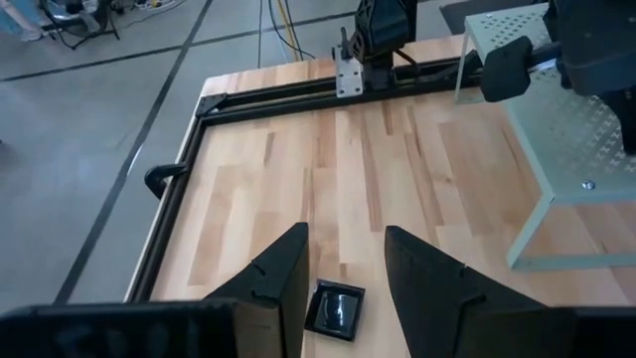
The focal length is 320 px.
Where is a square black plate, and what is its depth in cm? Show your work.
Pixel: (332, 318)
Edge pixels: (328, 335), (341, 283)
Size in the image = sqrt((341 - 328)^2 + (335 - 283)^2) = 54 px
True size ≈ 6.0 cm
Depth = focal length * true size / size in the image = 320 * 6.0 / 54 = 35.6 cm
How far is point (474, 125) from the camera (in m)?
0.532
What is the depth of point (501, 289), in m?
0.064
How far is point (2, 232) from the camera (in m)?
1.882
